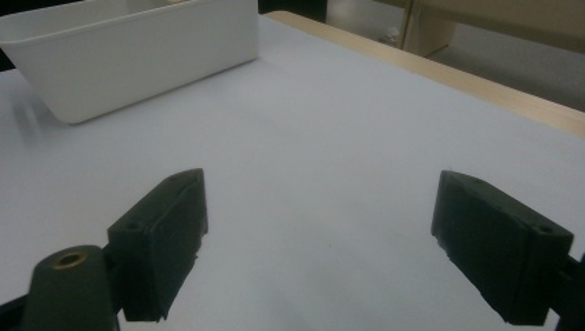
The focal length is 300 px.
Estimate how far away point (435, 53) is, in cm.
200.8
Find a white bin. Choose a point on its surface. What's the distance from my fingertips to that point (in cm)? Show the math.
Where the fingertips would meet: at (315, 182), depth ≈ 11.2 cm
White bin: at (102, 53), depth ≈ 30.0 cm
Forward = object depth - fingertip depth = 30.0 - 11.2 = 18.8 cm
Right of the fingertips ≈ -20.0 cm
Down from the fingertips ≈ -12.0 cm
Straight-line distance = √(forward² + right² + down²) = √(18.8² + (-20.0)² + (-12.0)²) = 30.0 cm
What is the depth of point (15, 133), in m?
0.316
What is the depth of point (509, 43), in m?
2.086
